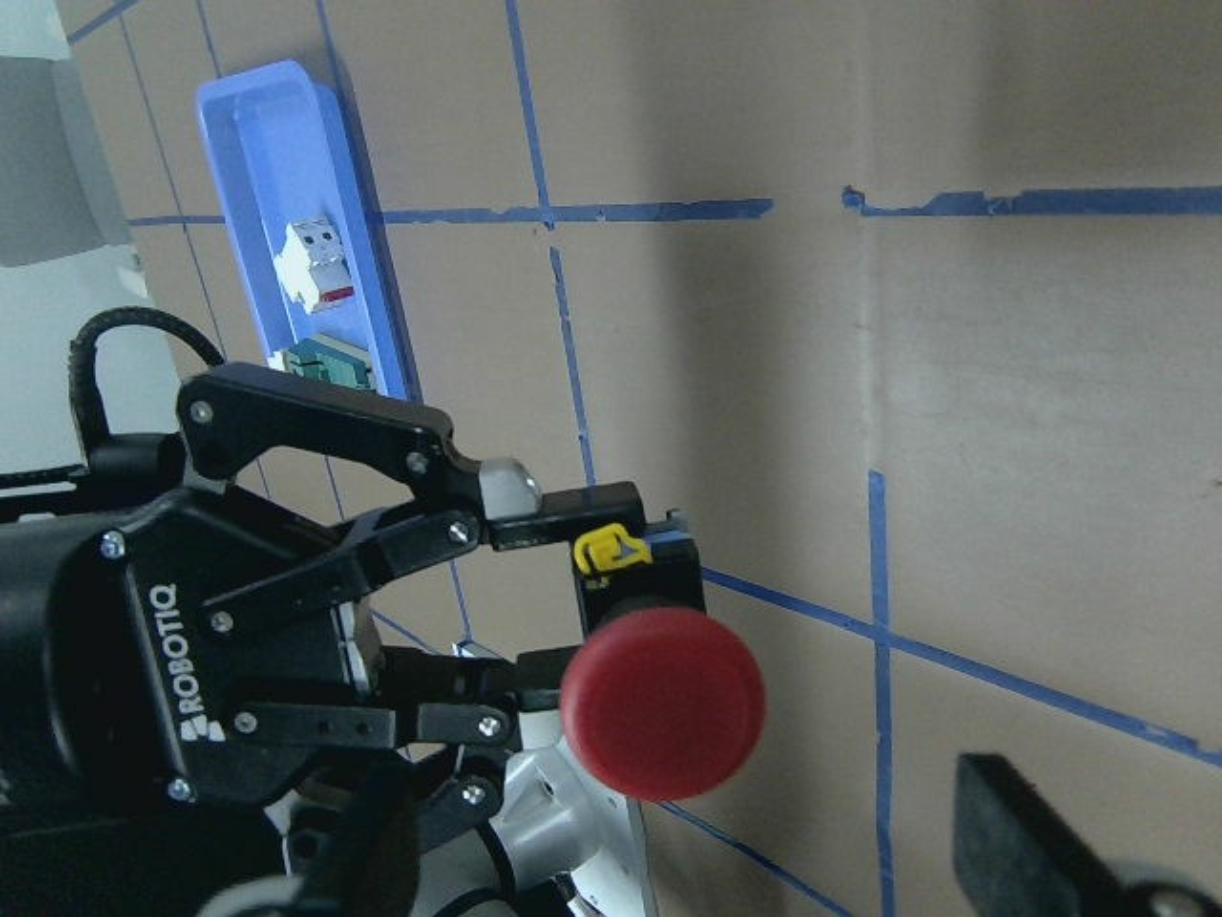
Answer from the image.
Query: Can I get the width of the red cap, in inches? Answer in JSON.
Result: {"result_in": 1.5}
